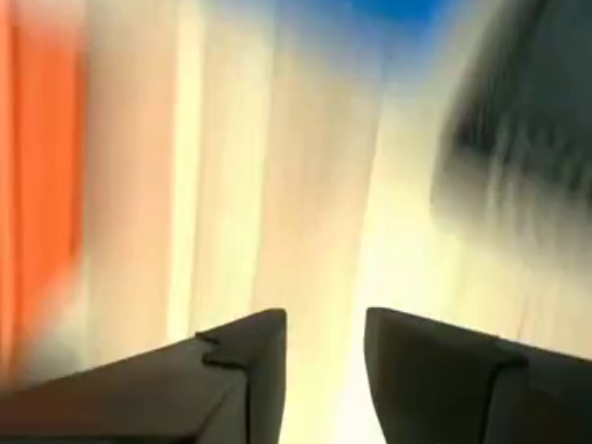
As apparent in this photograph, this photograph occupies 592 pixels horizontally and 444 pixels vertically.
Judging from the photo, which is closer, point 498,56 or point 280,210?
point 498,56

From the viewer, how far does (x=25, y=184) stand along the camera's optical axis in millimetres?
219

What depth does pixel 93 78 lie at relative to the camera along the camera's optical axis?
0.729 ft

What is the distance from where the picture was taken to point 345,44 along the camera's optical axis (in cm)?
19.0

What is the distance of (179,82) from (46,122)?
2.37 inches

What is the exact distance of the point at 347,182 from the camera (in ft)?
0.674

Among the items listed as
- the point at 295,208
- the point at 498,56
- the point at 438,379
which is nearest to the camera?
the point at 438,379

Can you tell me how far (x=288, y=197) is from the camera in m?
0.214

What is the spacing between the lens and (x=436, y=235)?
0.202m

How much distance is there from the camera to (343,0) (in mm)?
186

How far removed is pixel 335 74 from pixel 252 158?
46mm

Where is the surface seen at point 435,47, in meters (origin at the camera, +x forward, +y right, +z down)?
(0.183, 0.047, -0.059)

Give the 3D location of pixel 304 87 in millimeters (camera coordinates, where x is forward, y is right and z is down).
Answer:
(199, 3, -50)

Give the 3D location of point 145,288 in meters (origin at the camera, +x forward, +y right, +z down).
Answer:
(0.246, -0.071, 0.032)

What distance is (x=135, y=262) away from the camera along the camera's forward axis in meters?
0.243

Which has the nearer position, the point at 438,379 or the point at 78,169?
the point at 438,379

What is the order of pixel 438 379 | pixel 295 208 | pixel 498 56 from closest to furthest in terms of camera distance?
1. pixel 438 379
2. pixel 498 56
3. pixel 295 208

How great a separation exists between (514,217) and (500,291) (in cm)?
3.0

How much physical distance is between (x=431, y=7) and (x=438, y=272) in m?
0.095

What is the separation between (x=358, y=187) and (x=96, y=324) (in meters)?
0.151

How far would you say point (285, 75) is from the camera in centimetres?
20.0

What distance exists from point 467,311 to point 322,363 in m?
0.066
